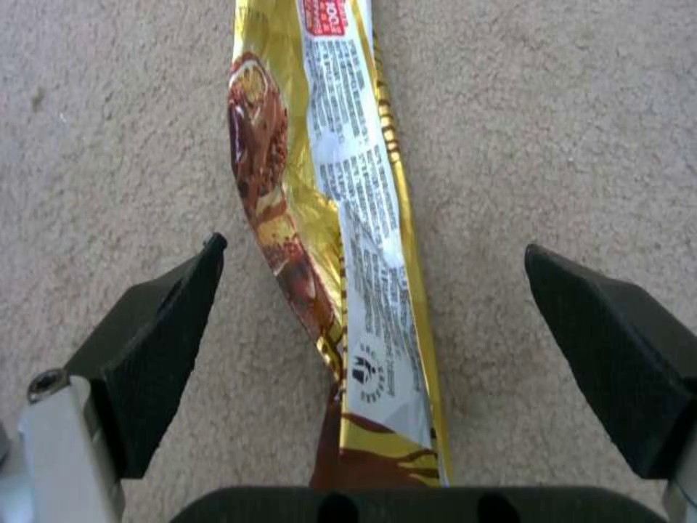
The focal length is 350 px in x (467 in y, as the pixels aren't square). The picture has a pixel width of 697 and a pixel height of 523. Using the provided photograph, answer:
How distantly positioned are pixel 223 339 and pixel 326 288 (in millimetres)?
45

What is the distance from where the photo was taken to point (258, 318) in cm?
13.3

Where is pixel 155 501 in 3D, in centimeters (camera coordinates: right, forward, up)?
(-6.6, 11.9, -6.1)

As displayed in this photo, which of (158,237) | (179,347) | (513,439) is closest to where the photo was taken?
(179,347)

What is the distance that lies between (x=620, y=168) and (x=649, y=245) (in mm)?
25

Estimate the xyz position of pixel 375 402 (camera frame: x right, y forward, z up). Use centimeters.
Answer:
(0.7, 9.6, -2.8)

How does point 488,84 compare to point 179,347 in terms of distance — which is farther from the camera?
point 488,84

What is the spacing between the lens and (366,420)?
0.093 m

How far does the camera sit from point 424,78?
0.155 meters

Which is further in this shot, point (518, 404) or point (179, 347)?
point (518, 404)

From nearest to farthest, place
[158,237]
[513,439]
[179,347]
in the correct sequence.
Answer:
[179,347] < [513,439] < [158,237]

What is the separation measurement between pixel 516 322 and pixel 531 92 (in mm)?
76

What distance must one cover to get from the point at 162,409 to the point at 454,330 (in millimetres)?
93

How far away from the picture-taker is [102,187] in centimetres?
15.3

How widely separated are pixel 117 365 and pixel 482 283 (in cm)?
11.3

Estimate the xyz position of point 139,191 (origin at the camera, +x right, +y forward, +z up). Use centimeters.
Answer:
(-9.1, 15.1, 2.3)

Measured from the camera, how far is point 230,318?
5.26 inches

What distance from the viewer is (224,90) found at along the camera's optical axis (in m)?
0.161

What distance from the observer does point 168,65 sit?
6.59 inches

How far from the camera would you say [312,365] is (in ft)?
0.417

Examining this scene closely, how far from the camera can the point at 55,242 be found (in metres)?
0.148

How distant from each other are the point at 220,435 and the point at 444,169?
0.113 metres
